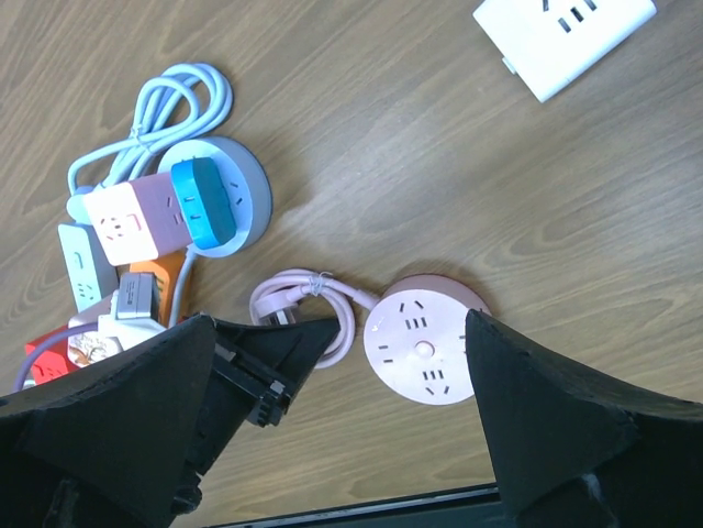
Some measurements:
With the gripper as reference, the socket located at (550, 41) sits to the right.
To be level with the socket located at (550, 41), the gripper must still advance 13.7 centimetres.
